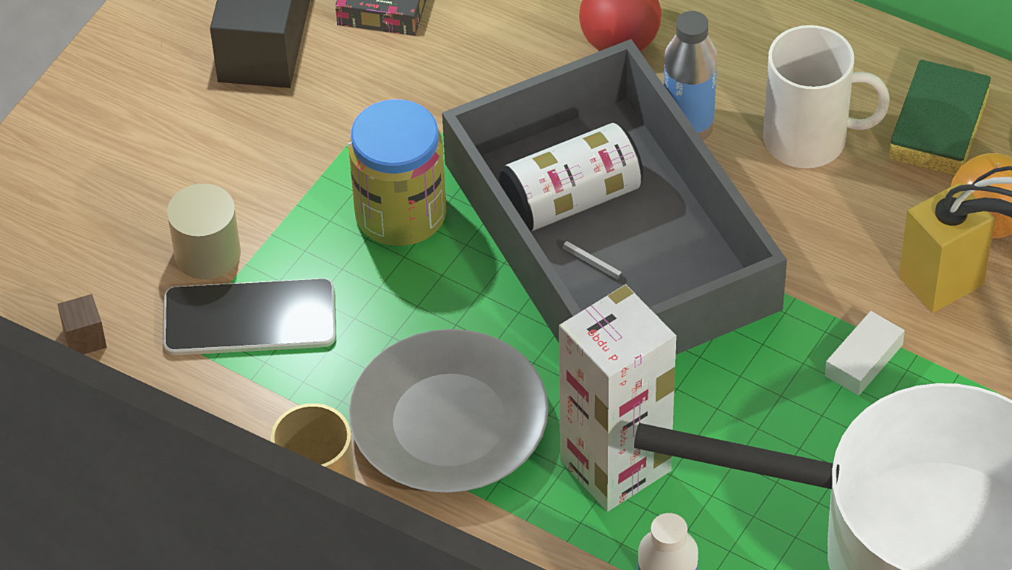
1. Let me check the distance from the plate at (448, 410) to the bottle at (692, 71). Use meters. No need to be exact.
0.4 meters
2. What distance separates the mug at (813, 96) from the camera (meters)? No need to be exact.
2.8 meters
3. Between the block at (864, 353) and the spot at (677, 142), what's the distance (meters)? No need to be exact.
0.3 meters
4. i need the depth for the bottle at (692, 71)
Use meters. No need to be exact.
2.9 meters
